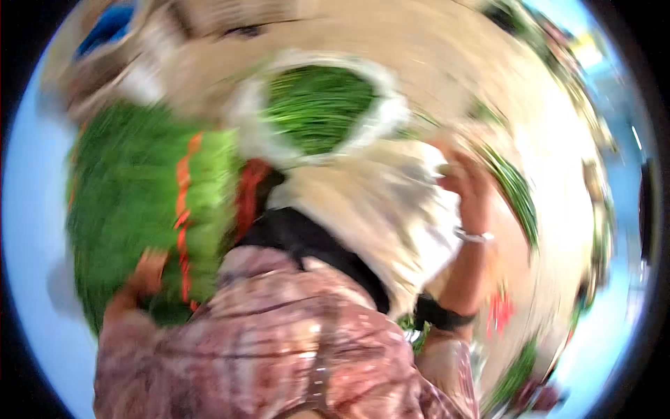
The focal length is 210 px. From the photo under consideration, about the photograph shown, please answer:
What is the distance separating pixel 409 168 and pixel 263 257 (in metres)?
0.288

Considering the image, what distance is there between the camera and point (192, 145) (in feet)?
1.606

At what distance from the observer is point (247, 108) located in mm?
691

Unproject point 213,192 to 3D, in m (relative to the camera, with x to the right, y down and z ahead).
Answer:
(-0.293, -0.049, 0.484)

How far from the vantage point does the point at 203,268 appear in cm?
47.5

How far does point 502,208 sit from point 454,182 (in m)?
0.386

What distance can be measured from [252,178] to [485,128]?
31.58 inches

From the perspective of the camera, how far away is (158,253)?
41.7cm

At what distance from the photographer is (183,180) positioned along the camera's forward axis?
0.470m

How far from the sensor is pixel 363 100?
0.719 m

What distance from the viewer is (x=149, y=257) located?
398mm

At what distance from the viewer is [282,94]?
2.309 ft

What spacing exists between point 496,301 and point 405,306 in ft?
1.363

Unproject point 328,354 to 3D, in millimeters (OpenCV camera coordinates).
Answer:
(0, 131, 164)

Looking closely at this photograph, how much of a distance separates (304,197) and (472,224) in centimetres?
28.8

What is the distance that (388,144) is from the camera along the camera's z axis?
1.306ft

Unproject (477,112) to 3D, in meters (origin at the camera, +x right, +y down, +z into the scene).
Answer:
(0.906, -0.606, 0.971)

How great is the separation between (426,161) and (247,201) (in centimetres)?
57.1
